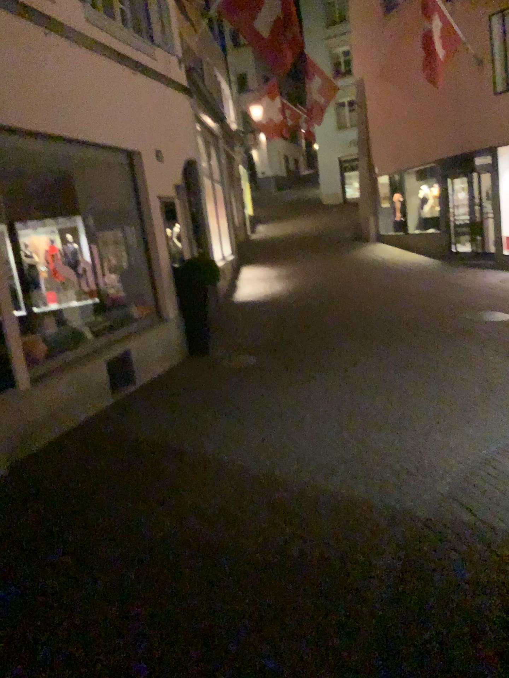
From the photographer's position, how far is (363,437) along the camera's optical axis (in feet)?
15.4

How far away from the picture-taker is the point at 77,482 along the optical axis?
4031 mm

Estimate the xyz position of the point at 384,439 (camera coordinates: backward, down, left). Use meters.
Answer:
(-4.62, 0.88, -1.06)

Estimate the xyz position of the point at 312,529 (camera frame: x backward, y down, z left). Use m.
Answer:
(-3.22, 1.12, -0.34)

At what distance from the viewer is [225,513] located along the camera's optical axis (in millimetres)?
3469

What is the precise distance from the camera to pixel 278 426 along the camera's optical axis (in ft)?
16.2

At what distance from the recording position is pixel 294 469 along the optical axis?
4.11 m

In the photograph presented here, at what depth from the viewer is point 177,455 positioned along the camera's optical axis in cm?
440

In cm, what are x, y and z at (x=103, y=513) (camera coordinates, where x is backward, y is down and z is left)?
(-354, 113, 93)

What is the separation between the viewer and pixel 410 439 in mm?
4617

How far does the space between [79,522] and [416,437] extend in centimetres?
269

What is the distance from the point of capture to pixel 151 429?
4.93 m

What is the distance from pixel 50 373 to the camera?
16.1 feet

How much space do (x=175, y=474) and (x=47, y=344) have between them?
1749 millimetres

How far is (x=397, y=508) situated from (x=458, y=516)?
35cm
